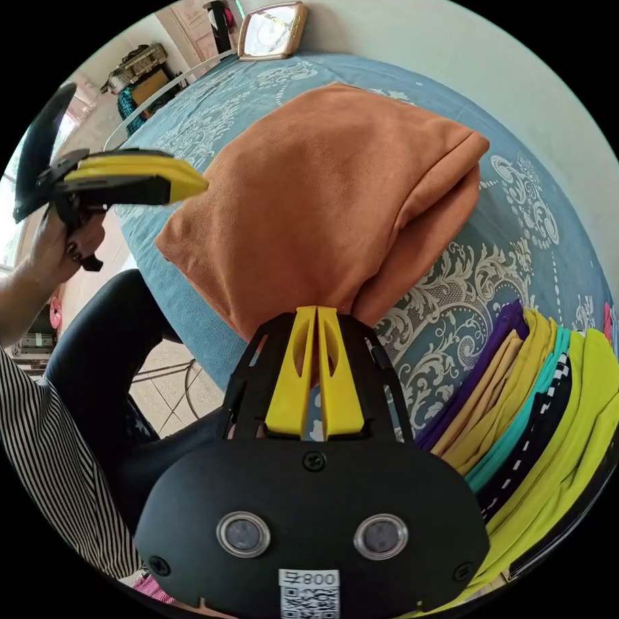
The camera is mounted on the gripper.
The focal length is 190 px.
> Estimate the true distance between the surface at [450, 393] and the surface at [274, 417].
24.7 centimeters
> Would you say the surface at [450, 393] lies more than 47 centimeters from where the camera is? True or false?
false
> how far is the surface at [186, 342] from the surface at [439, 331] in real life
34.1 centimeters
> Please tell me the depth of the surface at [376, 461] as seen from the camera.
4.2 centimeters
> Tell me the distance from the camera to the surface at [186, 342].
23.7 centimeters
